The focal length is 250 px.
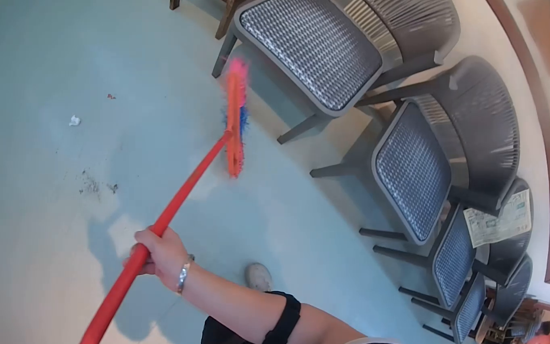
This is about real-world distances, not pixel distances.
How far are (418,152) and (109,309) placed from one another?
1025 millimetres

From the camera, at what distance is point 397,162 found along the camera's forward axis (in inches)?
31.47

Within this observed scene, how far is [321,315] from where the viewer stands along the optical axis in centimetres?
27.9

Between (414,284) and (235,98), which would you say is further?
(414,284)

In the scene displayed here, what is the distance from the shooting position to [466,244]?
1.015 m

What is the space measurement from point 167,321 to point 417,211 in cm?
110.6

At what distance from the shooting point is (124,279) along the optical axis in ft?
0.791

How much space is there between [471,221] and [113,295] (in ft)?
4.745

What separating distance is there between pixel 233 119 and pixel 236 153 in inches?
5.34

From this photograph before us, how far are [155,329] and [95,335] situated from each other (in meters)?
0.809

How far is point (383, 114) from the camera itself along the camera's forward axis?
4.292 feet

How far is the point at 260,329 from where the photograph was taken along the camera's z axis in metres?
0.262

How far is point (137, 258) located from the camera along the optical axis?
0.274 metres

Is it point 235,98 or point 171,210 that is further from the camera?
point 235,98

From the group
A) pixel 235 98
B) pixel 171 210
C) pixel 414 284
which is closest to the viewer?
pixel 171 210

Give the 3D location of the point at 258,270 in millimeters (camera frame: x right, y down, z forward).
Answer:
(-63, 384, 914)

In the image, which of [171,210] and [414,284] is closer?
[171,210]

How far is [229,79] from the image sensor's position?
2.346 ft

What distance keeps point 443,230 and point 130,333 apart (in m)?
1.407

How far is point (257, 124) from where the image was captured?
3.420ft

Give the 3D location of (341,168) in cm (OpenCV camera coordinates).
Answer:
(32.4, -2.2, 118.0)

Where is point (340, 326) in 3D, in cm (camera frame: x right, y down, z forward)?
(8.9, 19.6, 26.8)

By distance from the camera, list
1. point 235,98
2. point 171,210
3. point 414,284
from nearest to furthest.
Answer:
point 171,210 → point 235,98 → point 414,284
